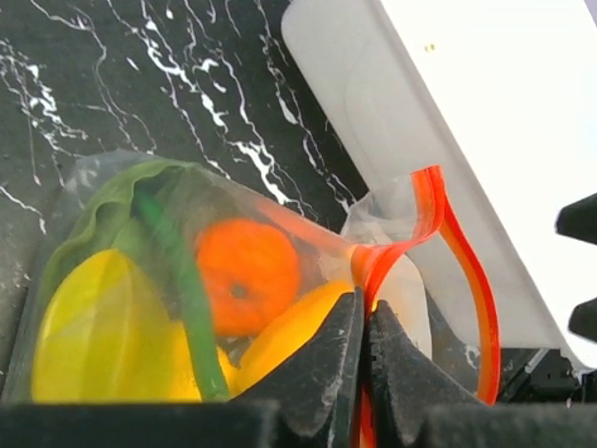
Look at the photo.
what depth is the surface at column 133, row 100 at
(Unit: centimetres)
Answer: 42.2 centimetres
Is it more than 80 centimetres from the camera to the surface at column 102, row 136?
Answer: no
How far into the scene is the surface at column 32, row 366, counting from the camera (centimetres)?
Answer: 32.6 centimetres
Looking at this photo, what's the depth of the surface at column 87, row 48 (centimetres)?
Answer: 41.3 centimetres
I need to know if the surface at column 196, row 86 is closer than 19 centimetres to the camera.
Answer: no
